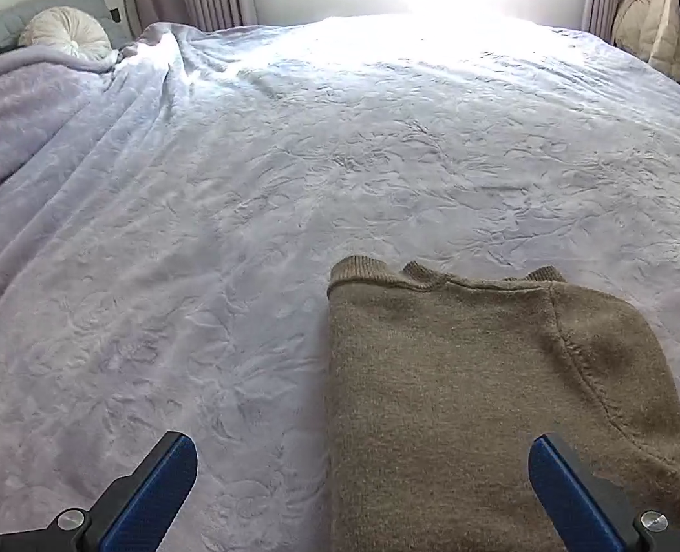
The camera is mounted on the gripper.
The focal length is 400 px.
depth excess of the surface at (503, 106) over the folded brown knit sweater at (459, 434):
380 mm
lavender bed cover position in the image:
(240, 240)
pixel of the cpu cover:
not in view
